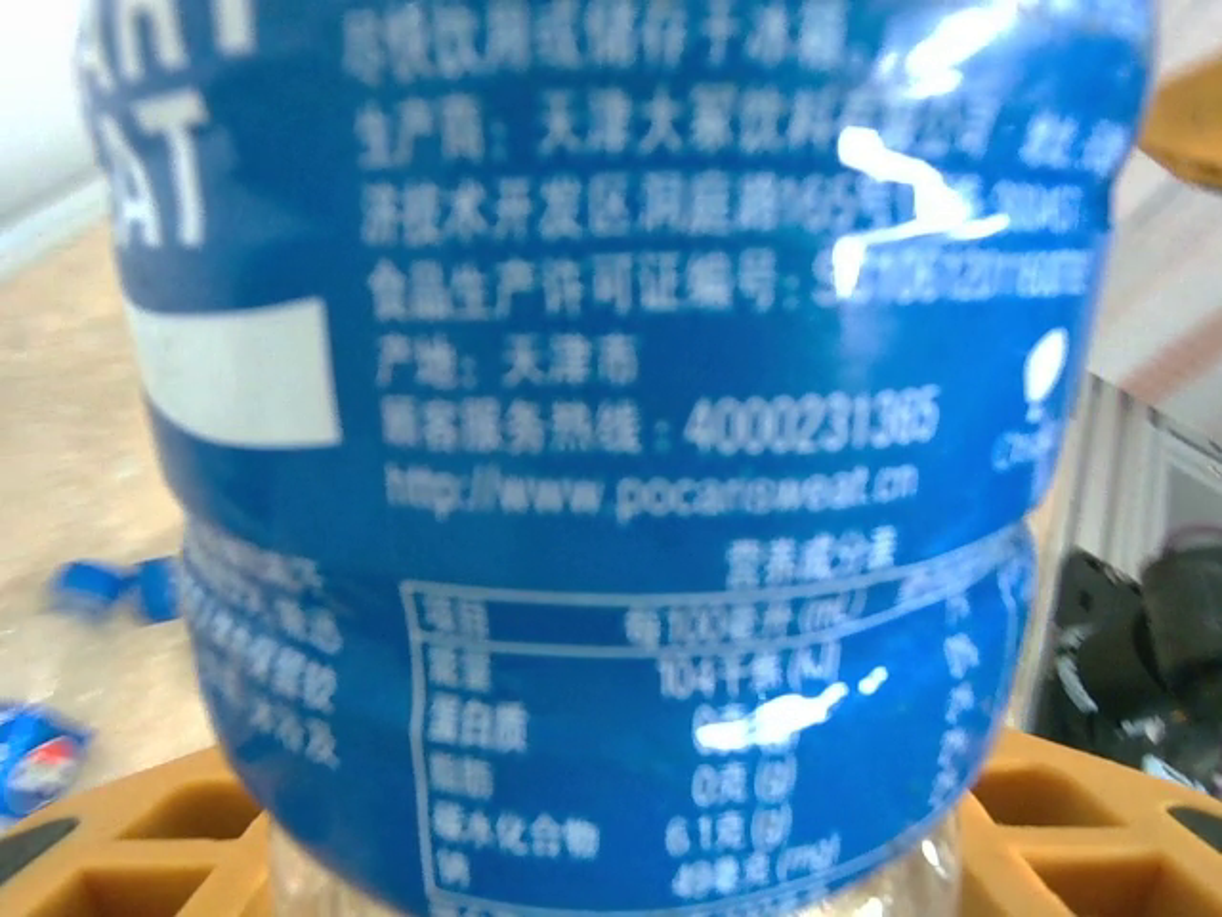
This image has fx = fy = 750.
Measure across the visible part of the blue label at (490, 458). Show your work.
Real size ≈ 7.1 cm
Opposite edges: (161, 458), (1054, 458)
Size in pixels = 1054 - 161 = 893 px
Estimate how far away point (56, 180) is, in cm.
55.9
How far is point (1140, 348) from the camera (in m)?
0.65
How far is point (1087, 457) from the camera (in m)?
0.63
